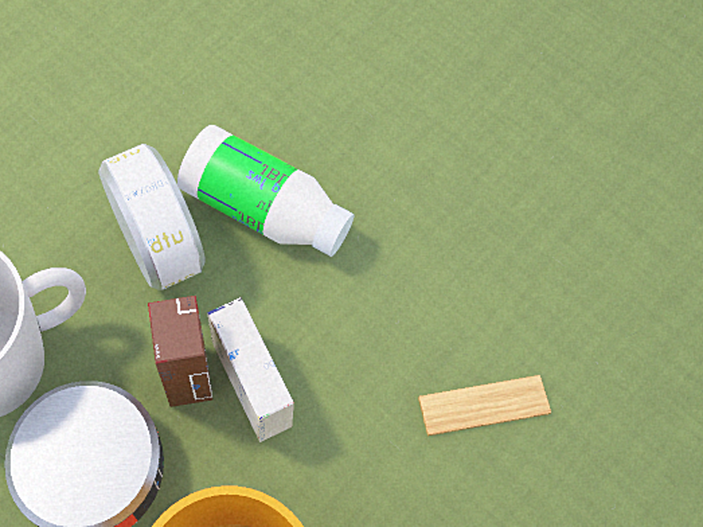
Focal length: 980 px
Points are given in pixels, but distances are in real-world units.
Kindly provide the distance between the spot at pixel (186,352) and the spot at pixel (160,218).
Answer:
About 8 centimeters.
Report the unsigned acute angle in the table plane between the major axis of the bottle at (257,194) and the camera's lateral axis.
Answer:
About 29 deg.
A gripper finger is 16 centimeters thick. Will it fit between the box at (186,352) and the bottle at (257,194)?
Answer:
No.
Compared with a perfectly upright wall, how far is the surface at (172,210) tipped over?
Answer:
About 63 deg.
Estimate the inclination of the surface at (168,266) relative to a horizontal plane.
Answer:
About 72 deg.
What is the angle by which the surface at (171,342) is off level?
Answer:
About 0 deg.
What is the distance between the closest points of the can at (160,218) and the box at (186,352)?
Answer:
About 3 centimeters.
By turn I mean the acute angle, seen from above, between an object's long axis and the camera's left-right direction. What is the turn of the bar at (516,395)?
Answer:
About 12 deg.
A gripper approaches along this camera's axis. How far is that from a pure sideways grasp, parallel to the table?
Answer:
About 66 deg.
